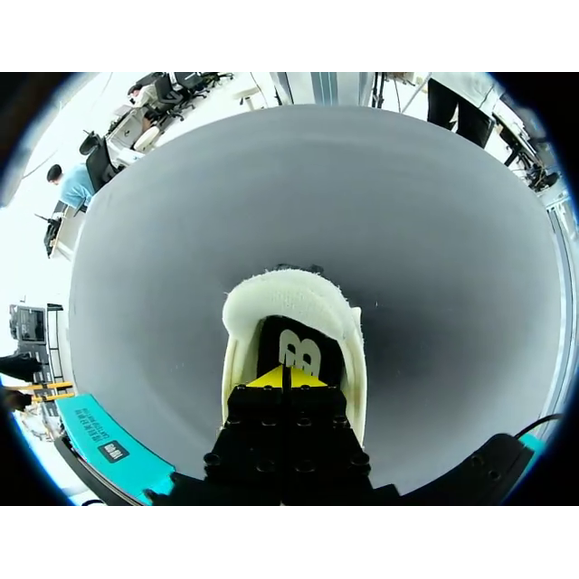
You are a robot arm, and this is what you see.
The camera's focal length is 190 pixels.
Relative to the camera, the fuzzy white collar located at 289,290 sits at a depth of 6.2 centimeters.
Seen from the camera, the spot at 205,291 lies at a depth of 19.3 centimeters.
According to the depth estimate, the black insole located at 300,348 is 11.4 centimeters from the camera.
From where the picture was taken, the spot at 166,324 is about 20.0 centimeters away.
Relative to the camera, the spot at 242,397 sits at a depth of 7.1 centimeters.
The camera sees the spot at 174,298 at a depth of 20.1 centimeters.
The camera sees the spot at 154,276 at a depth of 21.3 centimeters.
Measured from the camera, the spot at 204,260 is 19.8 centimeters away.
